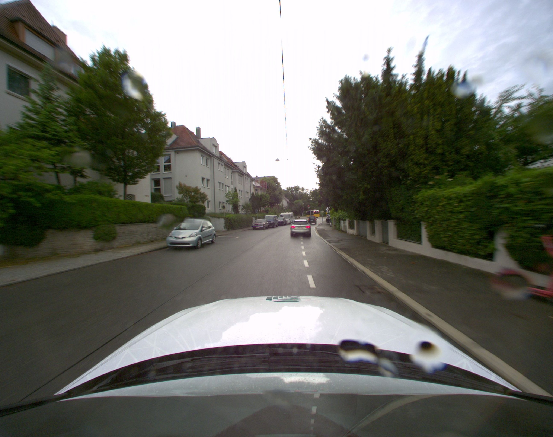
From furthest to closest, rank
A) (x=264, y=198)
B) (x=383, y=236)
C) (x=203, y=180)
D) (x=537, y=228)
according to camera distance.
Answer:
1. (x=264, y=198)
2. (x=203, y=180)
3. (x=383, y=236)
4. (x=537, y=228)

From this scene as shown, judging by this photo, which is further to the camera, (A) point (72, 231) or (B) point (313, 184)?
(B) point (313, 184)

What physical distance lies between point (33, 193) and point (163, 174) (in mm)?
18192

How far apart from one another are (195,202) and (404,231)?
726 inches

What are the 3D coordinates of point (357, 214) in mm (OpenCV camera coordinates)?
(6020, -184, 16190)

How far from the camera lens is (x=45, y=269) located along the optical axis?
6.28m

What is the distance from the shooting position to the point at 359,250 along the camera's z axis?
359 inches

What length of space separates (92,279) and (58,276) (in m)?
1.26

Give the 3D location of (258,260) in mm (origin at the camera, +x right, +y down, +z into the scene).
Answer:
(-835, 1609, 7904)

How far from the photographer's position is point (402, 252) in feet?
26.6

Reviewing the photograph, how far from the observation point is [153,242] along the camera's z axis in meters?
12.3

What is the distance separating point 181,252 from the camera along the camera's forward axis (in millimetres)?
10081

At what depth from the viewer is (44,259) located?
801 centimetres

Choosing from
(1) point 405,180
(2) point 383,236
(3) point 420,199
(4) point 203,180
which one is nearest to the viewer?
(3) point 420,199

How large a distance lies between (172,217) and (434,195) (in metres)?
15.0

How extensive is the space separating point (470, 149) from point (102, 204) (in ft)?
48.7

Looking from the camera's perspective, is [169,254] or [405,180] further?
[169,254]

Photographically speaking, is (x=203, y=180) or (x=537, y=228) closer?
(x=537, y=228)

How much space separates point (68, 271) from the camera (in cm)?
611

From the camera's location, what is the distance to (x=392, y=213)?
30.1 feet

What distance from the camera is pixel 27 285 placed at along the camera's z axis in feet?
15.9

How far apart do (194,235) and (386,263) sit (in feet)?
29.0

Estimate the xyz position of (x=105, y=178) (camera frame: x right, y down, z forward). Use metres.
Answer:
(-11.17, -2.42, 13.21)
